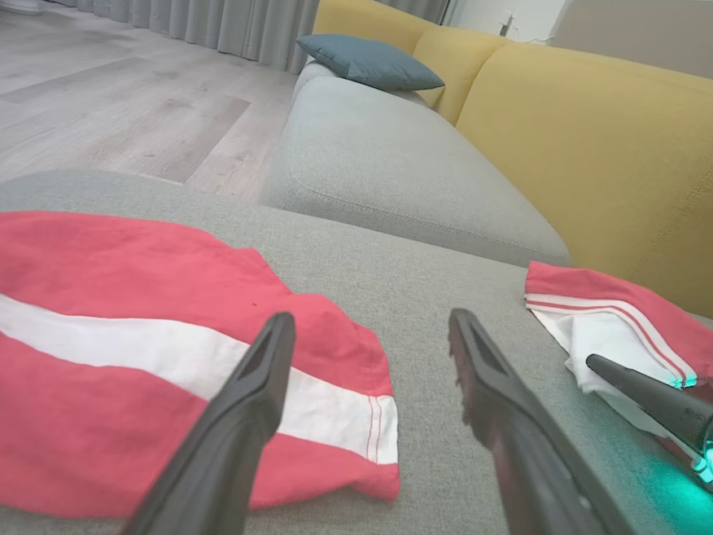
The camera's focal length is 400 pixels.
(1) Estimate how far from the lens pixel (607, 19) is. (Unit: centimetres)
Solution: 133.9
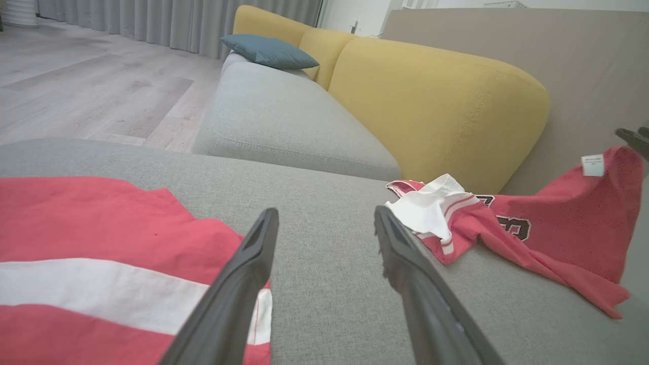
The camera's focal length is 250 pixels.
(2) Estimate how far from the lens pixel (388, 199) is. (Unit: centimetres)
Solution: 41.6
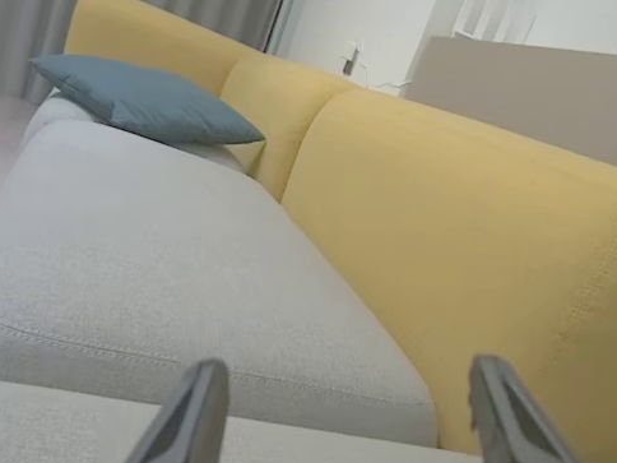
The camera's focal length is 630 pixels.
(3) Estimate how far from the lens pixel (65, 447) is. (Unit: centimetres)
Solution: 36.2
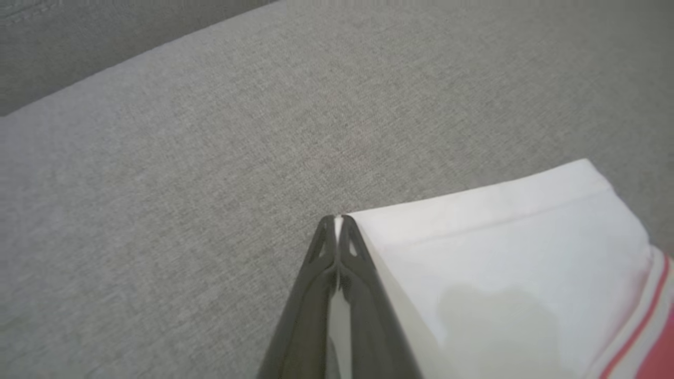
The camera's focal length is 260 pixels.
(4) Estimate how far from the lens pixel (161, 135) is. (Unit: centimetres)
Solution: 10.9
